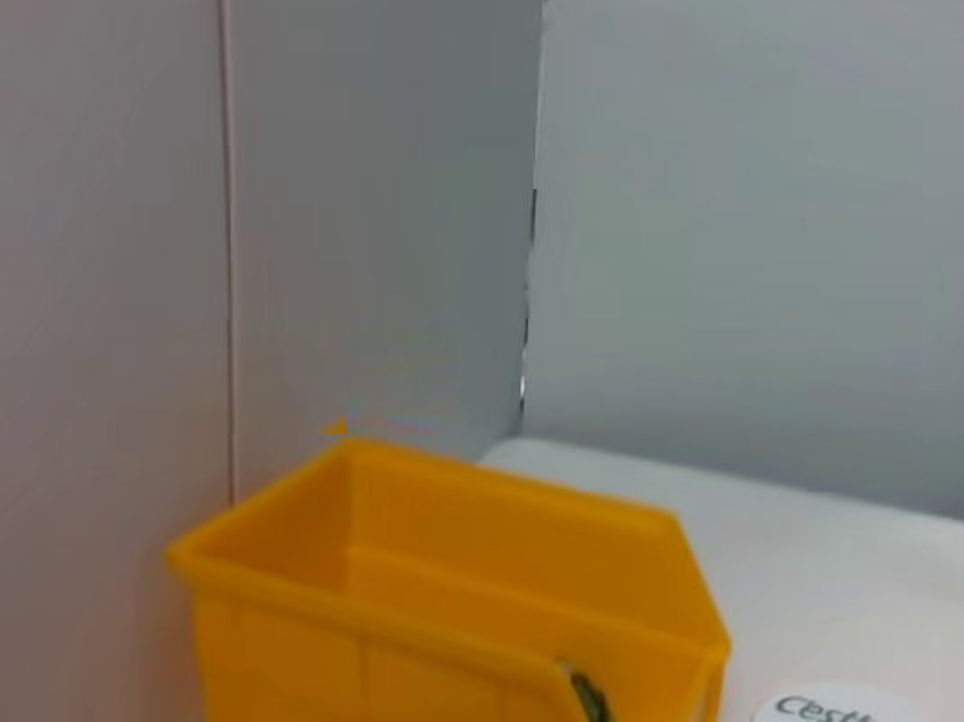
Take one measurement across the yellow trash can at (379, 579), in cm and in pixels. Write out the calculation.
Actual size ≈ 23.3 cm
Endpoints: (186, 579), (701, 579)
Apparent size = 701 − 186 = 515 px
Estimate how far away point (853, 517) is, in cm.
80.4
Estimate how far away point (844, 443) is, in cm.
92.7
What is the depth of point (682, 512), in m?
0.80
